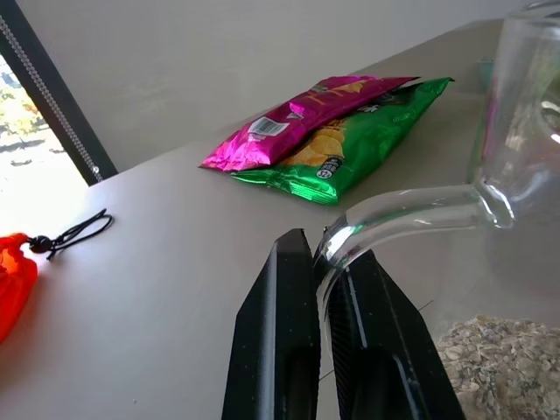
Q: Would the surface at (126, 53) be farther from the viewpoint than the green snack packet seen at (363, 143)?
(1) No (2) Yes
A: 2
Q: Distance of the surface at (526, 356) relative to the green snack packet seen at (363, 143)?
(1) 32 mm (2) 104 mm (3) 58 mm (4) 188 mm
A: 4
Q: Tell me the distance from the viewpoint to the surface at (164, 307).
(1) 331 mm (2) 226 mm
A: 2
